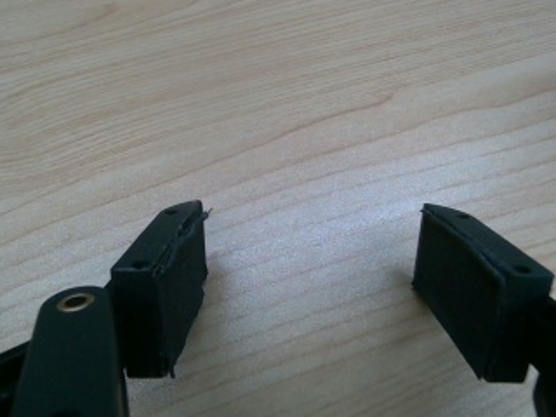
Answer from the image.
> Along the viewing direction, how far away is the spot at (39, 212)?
about 116 millimetres
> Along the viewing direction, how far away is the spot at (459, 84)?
about 149 millimetres
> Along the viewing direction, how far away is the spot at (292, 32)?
about 163 millimetres
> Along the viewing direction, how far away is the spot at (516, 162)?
about 130 millimetres
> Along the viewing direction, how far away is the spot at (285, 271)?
about 109 millimetres
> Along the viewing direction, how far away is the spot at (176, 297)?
about 74 millimetres
